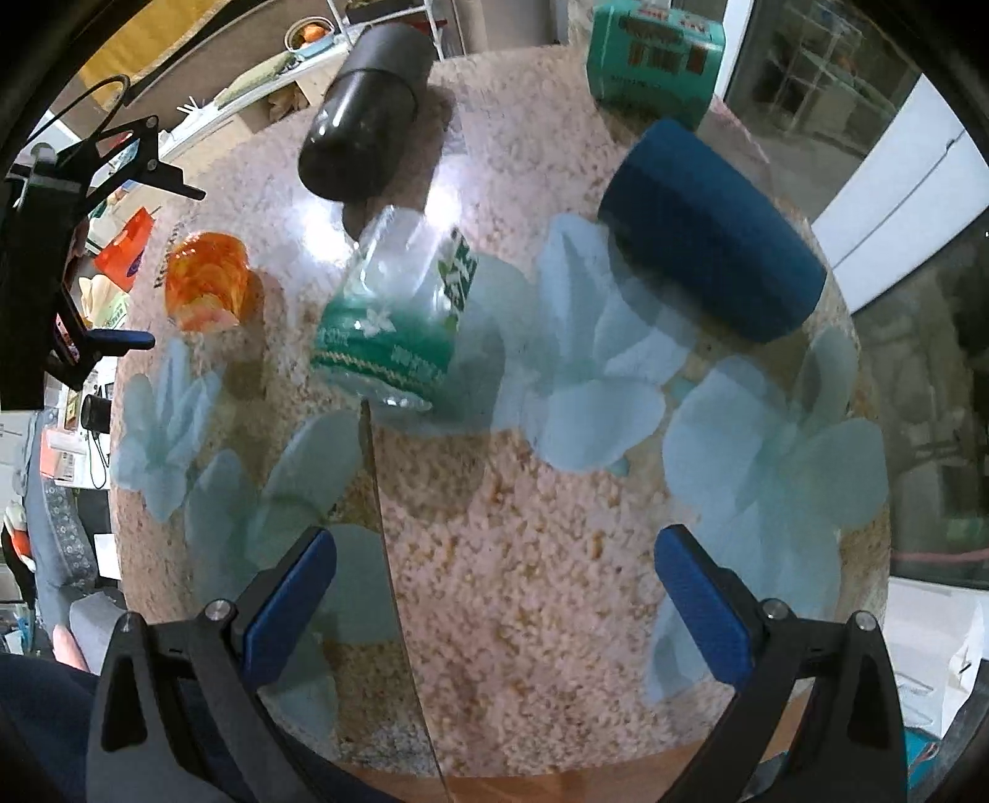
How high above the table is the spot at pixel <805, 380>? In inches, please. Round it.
0 inches
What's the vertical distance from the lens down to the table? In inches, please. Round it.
7 inches
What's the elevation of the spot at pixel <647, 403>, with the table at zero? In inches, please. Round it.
0 inches
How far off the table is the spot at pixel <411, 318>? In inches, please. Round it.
2 inches
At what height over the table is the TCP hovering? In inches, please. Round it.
2 inches
